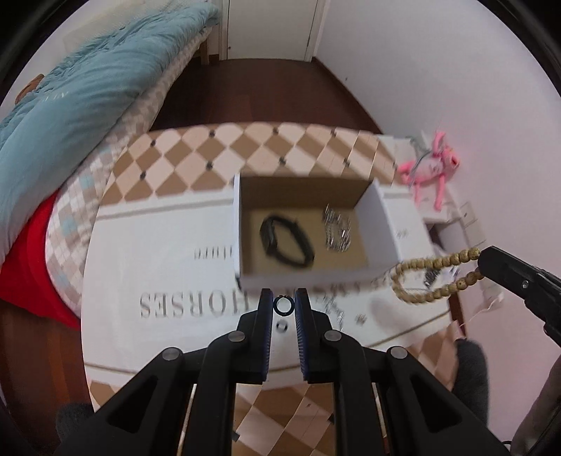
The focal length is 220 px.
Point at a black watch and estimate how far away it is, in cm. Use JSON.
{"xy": [267, 233], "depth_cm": 24.9}
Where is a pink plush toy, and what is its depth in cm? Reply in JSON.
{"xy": [441, 162], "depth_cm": 64.3}
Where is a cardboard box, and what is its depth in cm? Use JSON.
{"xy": [301, 200], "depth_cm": 29.1}
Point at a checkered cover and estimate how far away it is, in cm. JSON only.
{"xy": [287, 421], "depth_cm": 18.4}
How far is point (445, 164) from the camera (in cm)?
62.9
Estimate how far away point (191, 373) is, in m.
0.07
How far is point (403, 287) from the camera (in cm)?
27.7
